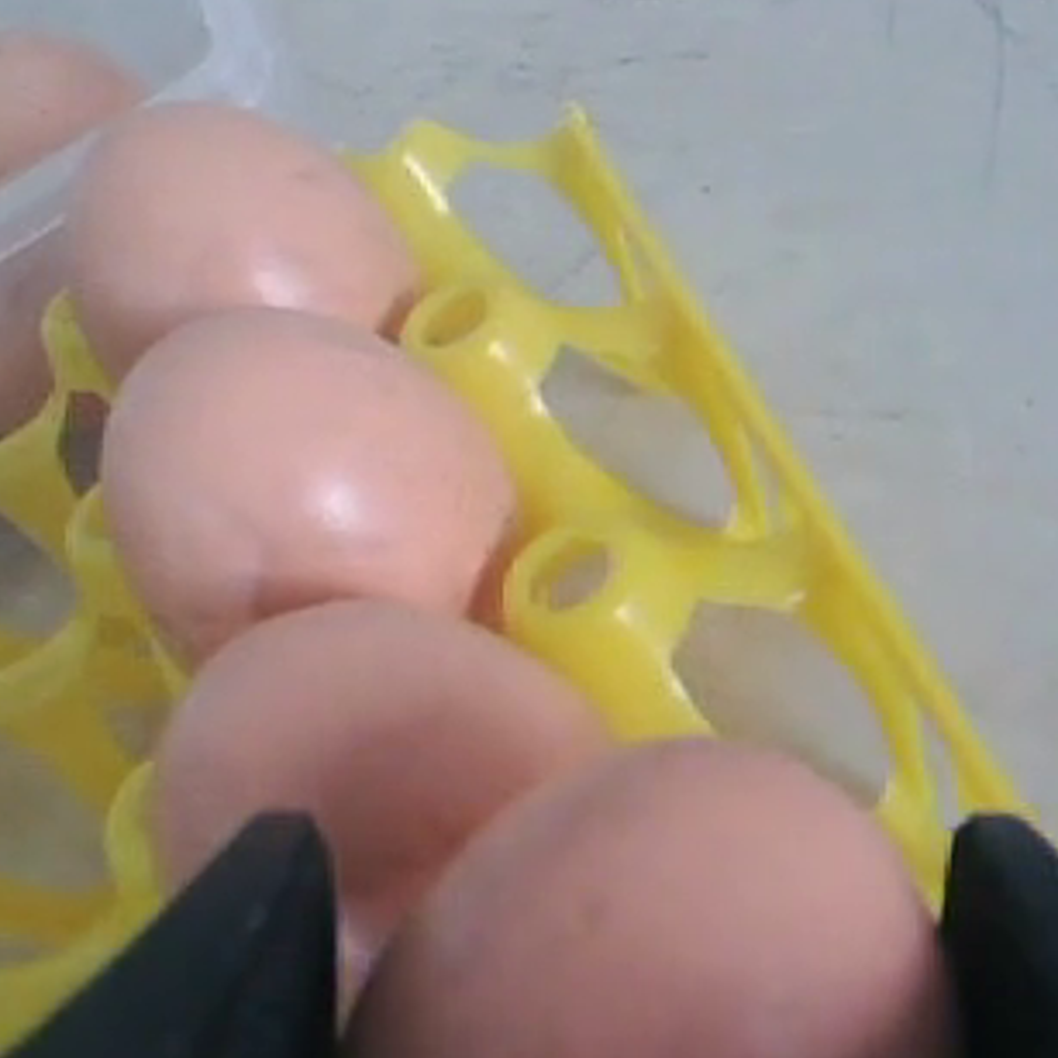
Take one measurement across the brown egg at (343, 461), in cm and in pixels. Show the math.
Actual span: about 4.1 cm
Endpoints: (104, 505), (487, 435)
Span in pixels = sqrt((487 - 104)^2 + (505 - 435)^2) = 389 px
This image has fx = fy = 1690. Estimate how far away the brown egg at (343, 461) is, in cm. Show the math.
Depth = focal length * actual span / span in pixels = 1690 * 4.1 / 389 = 17.8 cm
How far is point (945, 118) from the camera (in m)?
0.271
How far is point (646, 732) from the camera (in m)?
0.173
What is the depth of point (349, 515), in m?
0.173
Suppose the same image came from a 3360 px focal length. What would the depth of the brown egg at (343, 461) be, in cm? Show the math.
Depth = focal length * actual span / span in pixels = 3360 * 4.1 / 389 = 35.4 cm
